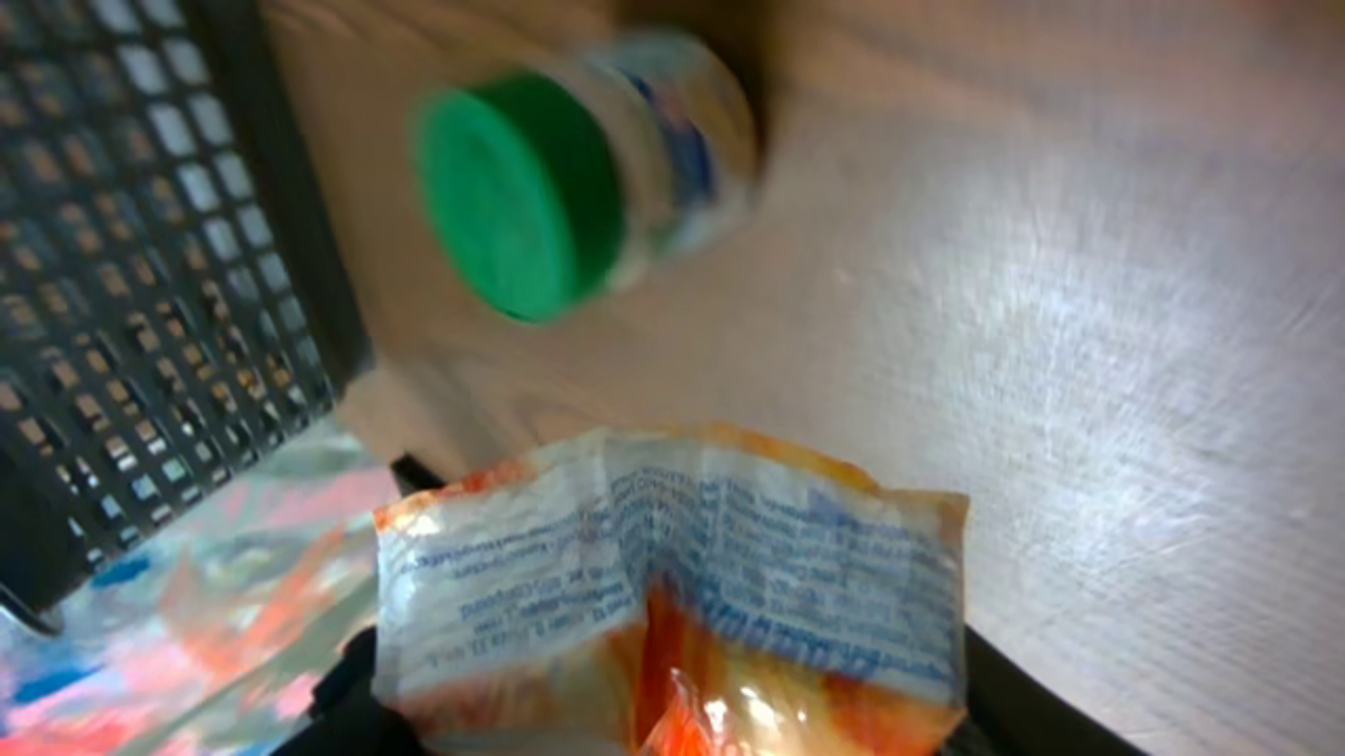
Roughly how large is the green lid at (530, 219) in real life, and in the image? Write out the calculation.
Physical span ≈ 6.1 cm
Endpoints: (491, 83), (558, 315)
Span in the image = sqrt((558 - 491)^2 + (315 - 83)^2) = 241 px
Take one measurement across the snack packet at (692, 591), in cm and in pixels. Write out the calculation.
Physical span ≈ 5.8 cm
Endpoints: (381, 591), (961, 591)
Span in the image = 961 - 381 = 580 px
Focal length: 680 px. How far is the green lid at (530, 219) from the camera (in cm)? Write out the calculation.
Distance = focal length * physical span / span in the image = 680 * 6.1 / 241 = 17.2 cm
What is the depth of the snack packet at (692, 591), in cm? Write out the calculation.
Distance = focal length * physical span / span in the image = 680 * 5.8 / 580 = 6.8 cm
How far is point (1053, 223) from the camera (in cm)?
16.7
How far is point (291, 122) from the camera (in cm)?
45.8
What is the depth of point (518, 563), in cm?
6.8
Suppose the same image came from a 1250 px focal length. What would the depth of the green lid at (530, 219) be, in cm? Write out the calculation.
Distance = focal length * physical span / span in the image = 1250 * 6.1 / 241 = 31.6 cm
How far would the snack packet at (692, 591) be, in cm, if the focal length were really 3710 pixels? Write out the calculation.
Distance = focal length * physical span / span in the image = 3710 * 5.8 / 580 = 37.1 cm
